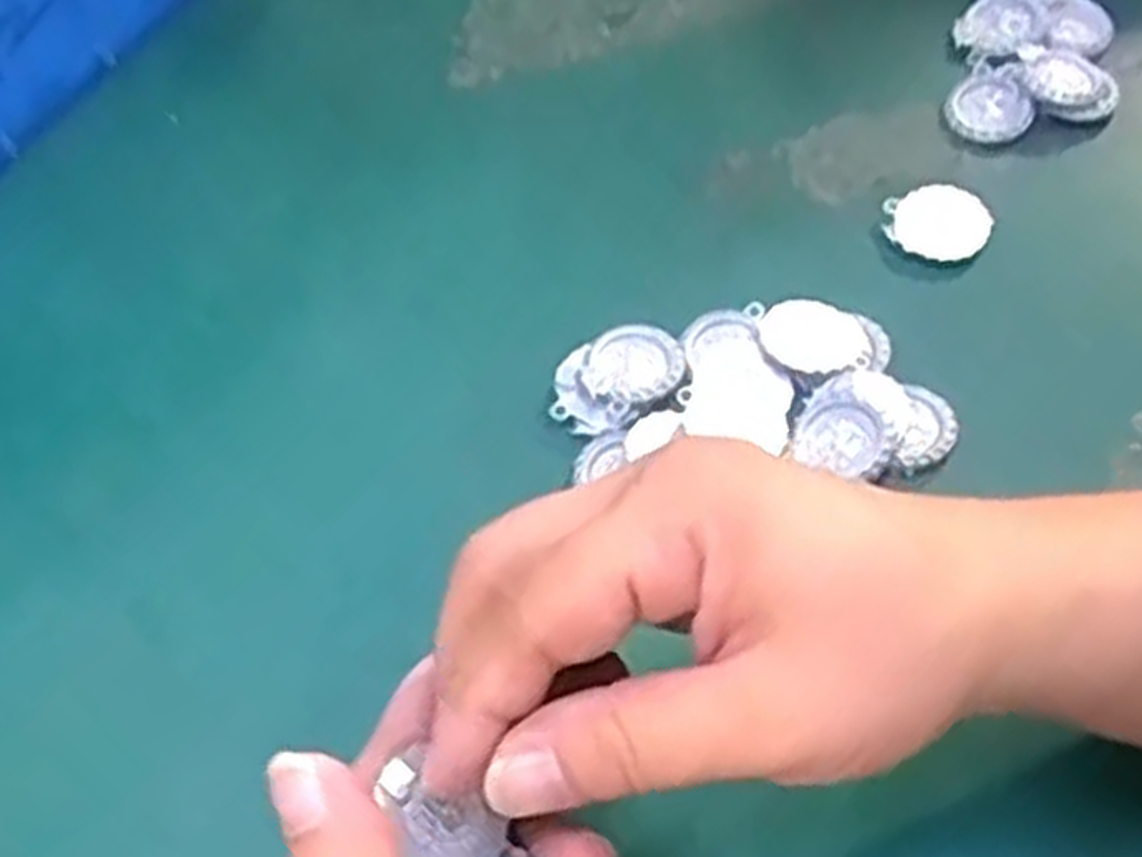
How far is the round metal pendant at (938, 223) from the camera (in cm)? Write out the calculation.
Edges: (881, 223), (995, 223)
Physical size ~ 3.5 cm
Size in pixels = 995 - 881 = 114 px
Focal length ~ 1280 px
Distance from the camera = focal length * physical size / size in pixels = 1280 * 3.5 / 114 = 39.3 cm
